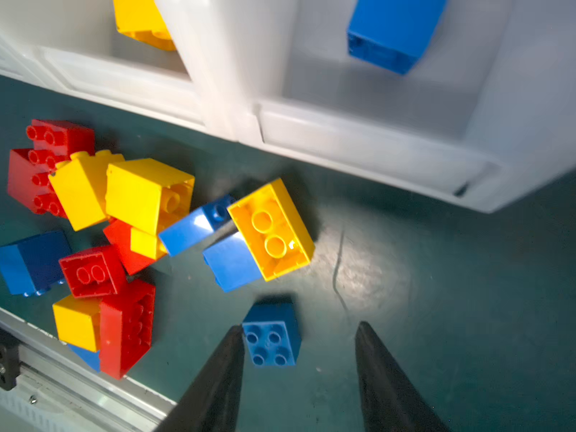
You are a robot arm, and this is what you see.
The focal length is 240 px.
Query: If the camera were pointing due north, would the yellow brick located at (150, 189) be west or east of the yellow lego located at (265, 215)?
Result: West.
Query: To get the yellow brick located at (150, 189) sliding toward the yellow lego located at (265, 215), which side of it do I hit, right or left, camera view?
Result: Left.
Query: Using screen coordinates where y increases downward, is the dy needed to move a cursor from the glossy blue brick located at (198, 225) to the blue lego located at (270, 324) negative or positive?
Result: Positive.
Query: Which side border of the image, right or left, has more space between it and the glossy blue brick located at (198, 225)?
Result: Right.
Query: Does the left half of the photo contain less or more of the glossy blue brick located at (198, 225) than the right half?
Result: More.
